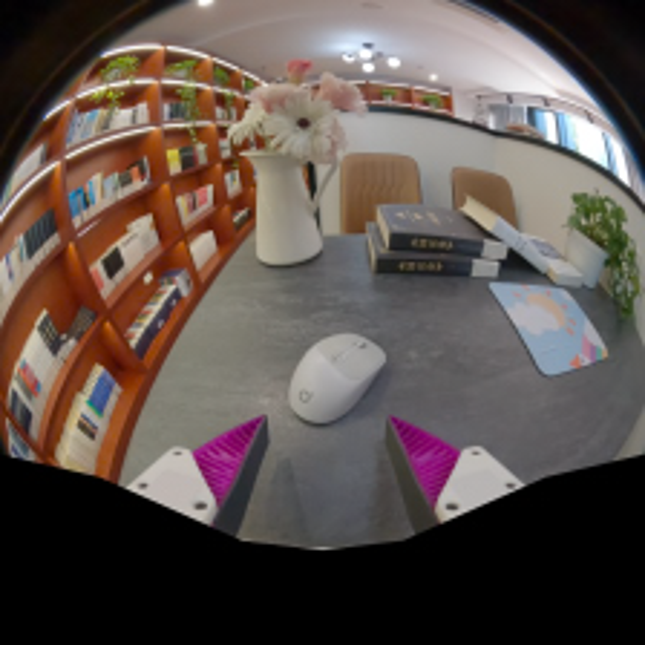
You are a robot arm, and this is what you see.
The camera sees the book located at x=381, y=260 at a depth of 15.1 in.
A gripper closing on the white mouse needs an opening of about 2.3 in.
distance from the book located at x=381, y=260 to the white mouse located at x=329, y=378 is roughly 9.5 in
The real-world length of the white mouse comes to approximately 3.7 in.
